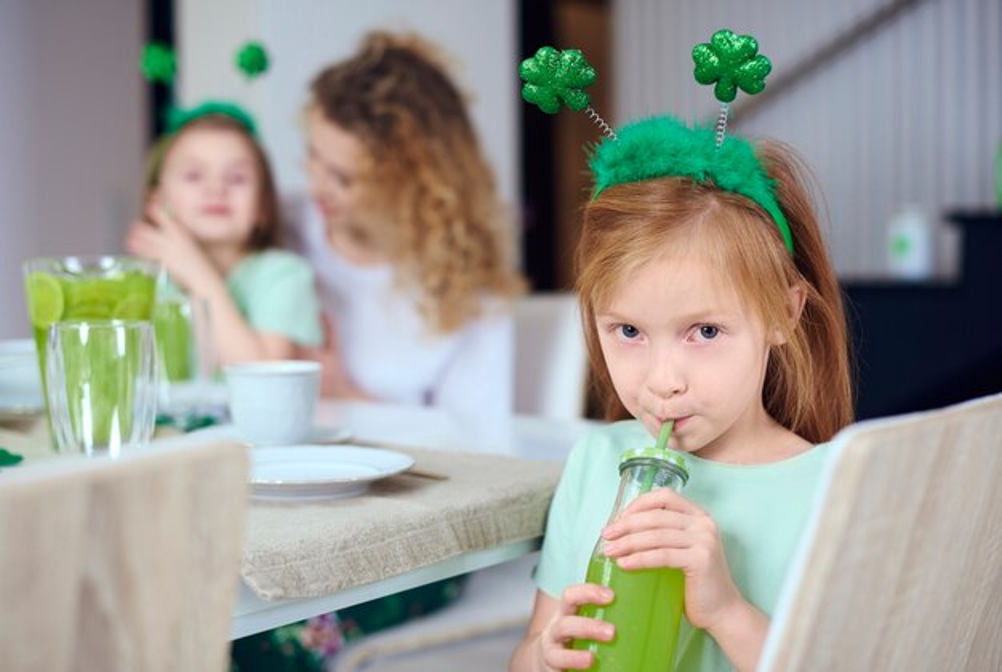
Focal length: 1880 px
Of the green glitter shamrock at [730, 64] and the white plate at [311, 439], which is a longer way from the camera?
the white plate
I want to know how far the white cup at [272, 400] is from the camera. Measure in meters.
1.64 m
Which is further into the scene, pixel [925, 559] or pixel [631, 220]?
pixel [631, 220]
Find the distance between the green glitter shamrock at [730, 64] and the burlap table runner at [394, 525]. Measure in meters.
0.43 m
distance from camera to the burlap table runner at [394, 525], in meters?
1.39 m
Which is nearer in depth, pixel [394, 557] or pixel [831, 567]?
pixel [831, 567]
